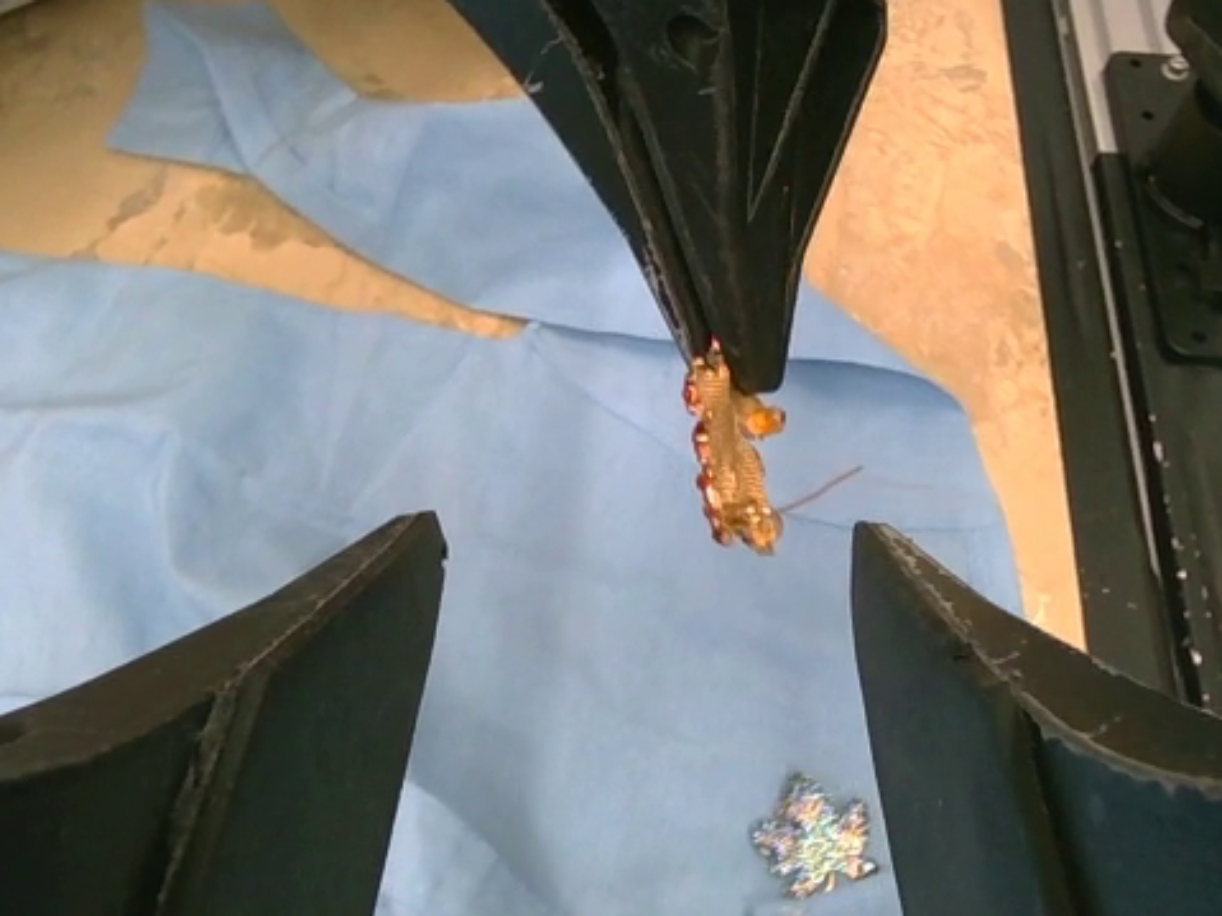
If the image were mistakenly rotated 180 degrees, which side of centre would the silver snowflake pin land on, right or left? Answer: left
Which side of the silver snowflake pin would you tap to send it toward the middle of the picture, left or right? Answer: right
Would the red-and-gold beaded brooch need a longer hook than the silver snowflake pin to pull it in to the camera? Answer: no
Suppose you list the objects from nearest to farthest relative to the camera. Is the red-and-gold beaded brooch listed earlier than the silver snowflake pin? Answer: yes
